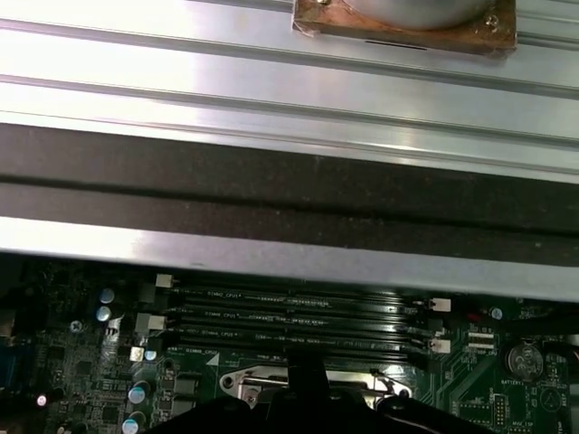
The spot at (256, 137) appears at a camera distance of 24 centimetres.
The spot at (215, 136) lies at roughly 23 centimetres from the camera.
The z-distance from the camera to the spot at (128, 270) is 19 centimetres.
The camera is separated from the spot at (445, 377) by 19 centimetres.
In the real scene, the spot at (256, 137) and the spot at (445, 377) are separated by 18 centimetres, point to point.
